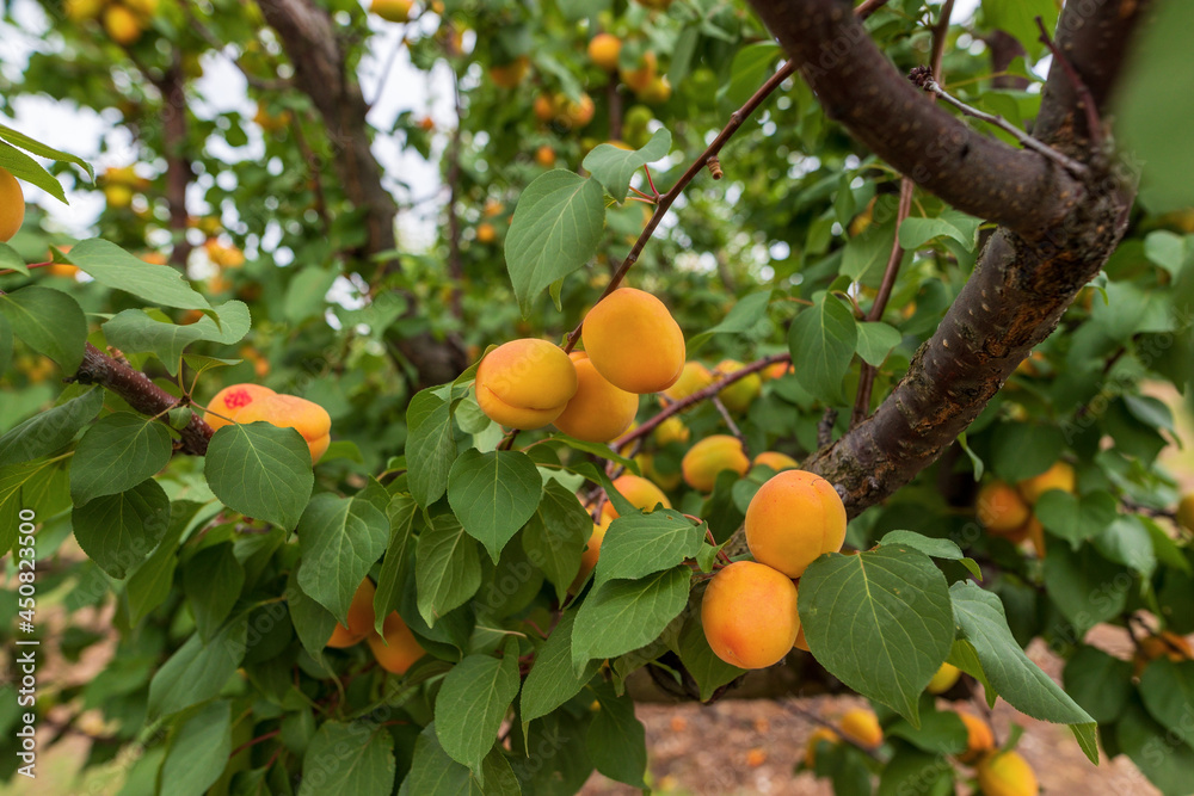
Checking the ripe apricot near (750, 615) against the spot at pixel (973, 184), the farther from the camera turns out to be the ripe apricot near (750, 615).
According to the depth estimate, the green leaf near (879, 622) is 29.9 cm from the camera.
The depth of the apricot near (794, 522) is 33.3 cm.
